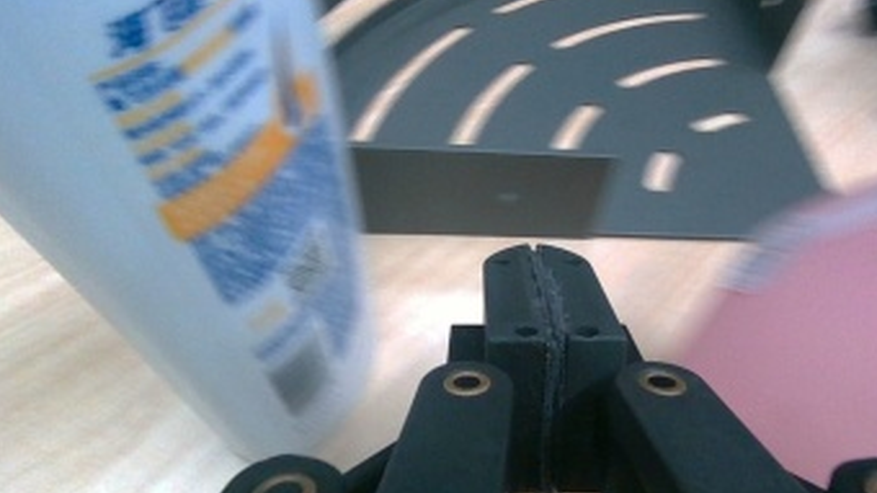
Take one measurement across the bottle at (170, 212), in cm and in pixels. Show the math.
Real size ~ 6.1 cm
Edges: (1, 212), (354, 212)
Apparent size = 354 - 1 = 353 px
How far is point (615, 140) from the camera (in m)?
0.23
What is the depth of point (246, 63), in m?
0.07
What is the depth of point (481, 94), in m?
0.25
